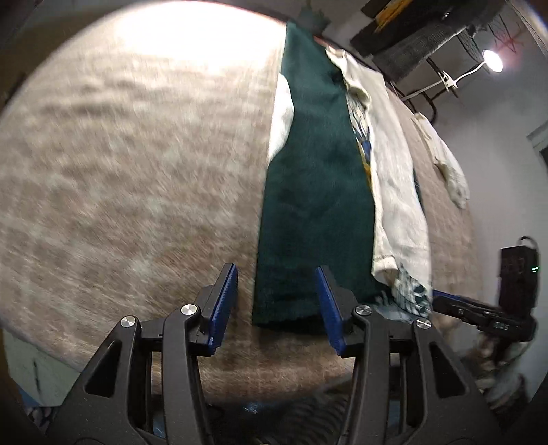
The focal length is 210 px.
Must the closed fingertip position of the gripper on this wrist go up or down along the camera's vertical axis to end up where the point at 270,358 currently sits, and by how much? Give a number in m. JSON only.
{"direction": "down", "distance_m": 0.061}

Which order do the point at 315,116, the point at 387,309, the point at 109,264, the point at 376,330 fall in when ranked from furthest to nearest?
the point at 315,116 → the point at 387,309 → the point at 109,264 → the point at 376,330

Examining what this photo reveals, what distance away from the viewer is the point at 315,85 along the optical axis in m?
0.26

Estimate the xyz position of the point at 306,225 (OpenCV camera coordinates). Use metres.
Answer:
(0.026, 0.005, 0.167)

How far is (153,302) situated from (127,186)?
8.1 centimetres

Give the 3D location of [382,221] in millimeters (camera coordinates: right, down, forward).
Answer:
(122, 3, 215)

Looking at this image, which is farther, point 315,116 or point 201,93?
point 315,116

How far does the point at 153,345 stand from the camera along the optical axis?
2.49 inches

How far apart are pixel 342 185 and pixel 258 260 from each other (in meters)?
0.12

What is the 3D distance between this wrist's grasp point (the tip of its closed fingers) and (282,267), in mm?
16

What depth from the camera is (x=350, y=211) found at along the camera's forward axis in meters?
0.19

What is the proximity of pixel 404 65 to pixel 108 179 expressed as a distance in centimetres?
98.0

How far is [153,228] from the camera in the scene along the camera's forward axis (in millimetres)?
121

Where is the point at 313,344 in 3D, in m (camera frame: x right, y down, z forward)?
(0.030, 0.096, 0.137)

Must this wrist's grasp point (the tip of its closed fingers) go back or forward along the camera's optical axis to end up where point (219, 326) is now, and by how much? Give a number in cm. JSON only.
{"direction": "back", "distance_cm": 5.4}

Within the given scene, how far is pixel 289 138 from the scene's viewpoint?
0.19 m

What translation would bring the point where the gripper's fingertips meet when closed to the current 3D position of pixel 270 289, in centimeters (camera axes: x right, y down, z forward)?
(-0.3, 1.3, 0.6)

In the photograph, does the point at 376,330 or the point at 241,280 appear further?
the point at 241,280

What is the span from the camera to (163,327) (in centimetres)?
6.4

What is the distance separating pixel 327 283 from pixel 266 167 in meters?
0.11

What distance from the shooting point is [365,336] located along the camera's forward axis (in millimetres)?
64

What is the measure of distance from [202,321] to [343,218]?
15.2 centimetres

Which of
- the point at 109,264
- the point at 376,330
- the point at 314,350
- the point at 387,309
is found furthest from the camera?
the point at 387,309

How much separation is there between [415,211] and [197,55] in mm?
375

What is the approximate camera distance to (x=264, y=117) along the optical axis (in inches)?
7.71

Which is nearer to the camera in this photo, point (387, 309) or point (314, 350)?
point (314, 350)

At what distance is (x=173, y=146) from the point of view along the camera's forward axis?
0.476 ft
